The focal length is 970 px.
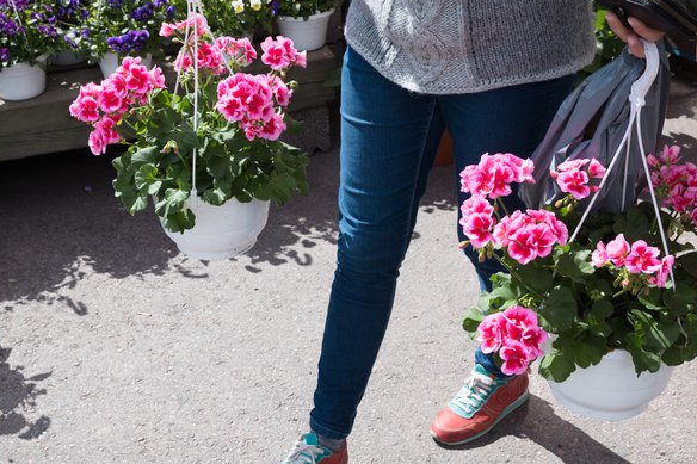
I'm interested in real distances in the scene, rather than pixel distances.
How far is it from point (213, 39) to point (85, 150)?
205 centimetres

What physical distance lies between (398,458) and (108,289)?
133cm

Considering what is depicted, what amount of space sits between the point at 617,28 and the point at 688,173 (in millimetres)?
419

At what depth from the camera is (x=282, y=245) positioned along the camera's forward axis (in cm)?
361

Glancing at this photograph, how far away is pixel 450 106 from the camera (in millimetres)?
2034

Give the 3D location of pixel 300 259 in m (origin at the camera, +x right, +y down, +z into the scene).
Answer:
(-0.18, 0.10, 3.53)

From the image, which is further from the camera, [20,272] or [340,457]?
[20,272]

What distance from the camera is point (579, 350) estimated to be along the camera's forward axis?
1.86m

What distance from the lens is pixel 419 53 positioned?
6.30 ft

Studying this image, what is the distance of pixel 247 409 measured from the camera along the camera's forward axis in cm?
280

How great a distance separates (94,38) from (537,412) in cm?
223

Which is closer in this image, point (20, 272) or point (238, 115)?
point (238, 115)

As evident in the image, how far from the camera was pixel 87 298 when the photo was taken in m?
3.36

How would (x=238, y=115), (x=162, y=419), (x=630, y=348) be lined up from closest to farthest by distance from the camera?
1. (x=630, y=348)
2. (x=238, y=115)
3. (x=162, y=419)

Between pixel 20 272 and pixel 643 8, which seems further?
pixel 20 272

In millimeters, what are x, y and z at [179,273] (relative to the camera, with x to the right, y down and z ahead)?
(-601, 149, 3468)

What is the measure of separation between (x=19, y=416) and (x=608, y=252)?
6.02 ft

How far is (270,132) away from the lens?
91.0 inches

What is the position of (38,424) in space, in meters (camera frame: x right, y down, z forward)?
(-0.89, 0.55, 2.79)

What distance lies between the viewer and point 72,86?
3903mm

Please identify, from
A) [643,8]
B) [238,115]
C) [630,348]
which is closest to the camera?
[643,8]

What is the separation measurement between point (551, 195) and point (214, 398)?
4.37 feet

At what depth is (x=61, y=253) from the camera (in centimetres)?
364
